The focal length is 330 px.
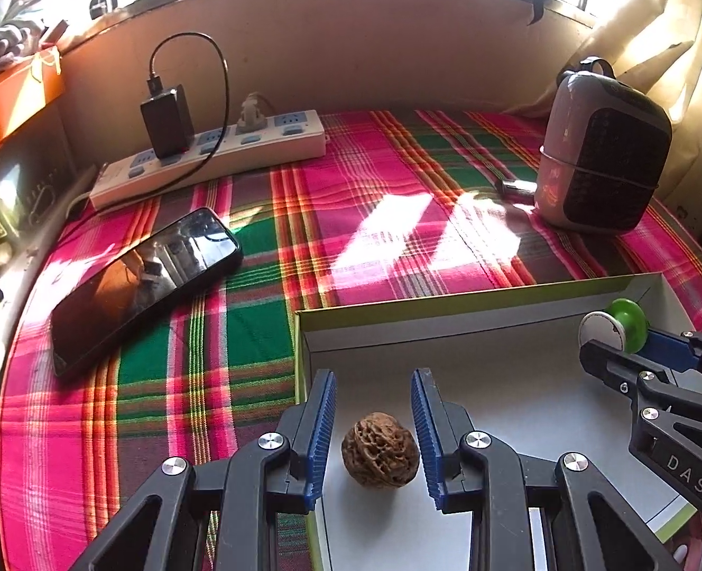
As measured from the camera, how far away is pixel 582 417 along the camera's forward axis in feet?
0.419

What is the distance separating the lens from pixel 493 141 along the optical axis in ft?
1.082

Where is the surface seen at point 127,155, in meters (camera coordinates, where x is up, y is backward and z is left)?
(0.188, -0.364, 0.327)

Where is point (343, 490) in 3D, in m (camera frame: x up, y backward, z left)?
(-0.084, -0.116, 0.004)

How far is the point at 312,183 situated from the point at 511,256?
0.540 ft

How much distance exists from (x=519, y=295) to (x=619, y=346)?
6.1 cm

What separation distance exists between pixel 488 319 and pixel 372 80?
1.181 ft

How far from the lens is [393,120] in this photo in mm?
354

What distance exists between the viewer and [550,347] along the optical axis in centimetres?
15.4

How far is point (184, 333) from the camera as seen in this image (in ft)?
0.554

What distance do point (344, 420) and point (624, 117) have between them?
0.255m

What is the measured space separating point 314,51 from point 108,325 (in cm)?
37.0

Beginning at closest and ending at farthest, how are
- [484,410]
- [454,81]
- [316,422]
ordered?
[316,422]
[484,410]
[454,81]

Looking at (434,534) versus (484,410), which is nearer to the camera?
(434,534)

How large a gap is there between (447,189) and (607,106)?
0.492 feet

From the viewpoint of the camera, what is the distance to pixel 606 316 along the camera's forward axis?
0.124m

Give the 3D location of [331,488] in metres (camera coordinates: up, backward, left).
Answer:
(-0.084, -0.117, 0.009)

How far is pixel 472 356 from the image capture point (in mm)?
154

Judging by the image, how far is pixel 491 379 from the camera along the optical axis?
14.6cm

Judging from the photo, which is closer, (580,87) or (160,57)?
(580,87)

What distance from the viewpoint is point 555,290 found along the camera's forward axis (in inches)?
5.65

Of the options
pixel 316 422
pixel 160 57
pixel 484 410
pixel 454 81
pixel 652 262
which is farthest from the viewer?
pixel 454 81

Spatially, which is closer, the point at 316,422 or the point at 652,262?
the point at 316,422
